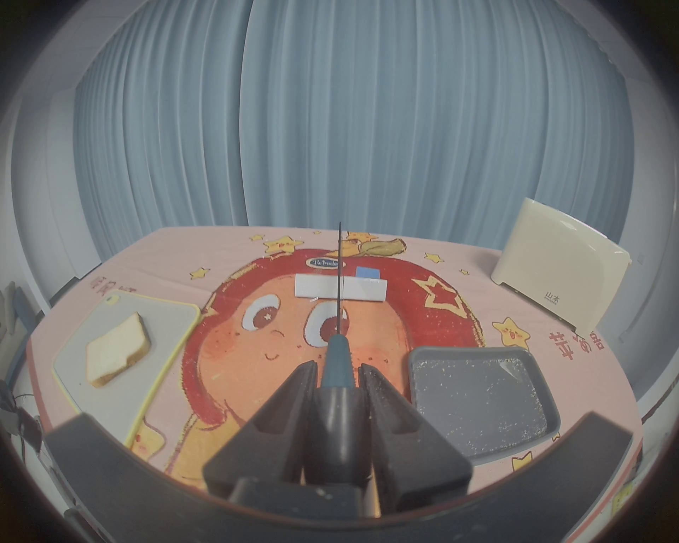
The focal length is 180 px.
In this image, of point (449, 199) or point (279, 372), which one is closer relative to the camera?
point (279, 372)

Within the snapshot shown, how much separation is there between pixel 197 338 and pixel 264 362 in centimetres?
8.7

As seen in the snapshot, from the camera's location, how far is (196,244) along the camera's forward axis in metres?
0.358

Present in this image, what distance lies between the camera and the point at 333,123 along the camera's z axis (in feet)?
2.198

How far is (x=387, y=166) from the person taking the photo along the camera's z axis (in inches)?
29.50

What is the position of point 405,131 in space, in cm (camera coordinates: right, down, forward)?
(28.6, -61.0, 65.4)

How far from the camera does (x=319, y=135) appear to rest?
710mm

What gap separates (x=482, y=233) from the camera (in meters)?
0.874

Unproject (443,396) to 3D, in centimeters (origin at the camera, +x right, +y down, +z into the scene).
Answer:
(8.7, 10.4, 12.2)

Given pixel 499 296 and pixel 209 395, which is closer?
pixel 209 395

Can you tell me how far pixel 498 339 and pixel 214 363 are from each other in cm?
31.4

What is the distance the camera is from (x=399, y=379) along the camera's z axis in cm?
14.3

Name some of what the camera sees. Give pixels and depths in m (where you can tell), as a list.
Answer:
- bread (116, 349)
- dark grey rectangular tray (480, 400): 0.114 m
- knife (339, 282)
- toaster (562, 271)

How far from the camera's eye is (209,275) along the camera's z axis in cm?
26.1

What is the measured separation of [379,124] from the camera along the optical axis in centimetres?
65.5

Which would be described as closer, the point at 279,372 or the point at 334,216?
the point at 279,372

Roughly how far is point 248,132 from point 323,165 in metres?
0.403

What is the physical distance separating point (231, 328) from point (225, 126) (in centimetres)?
100.8
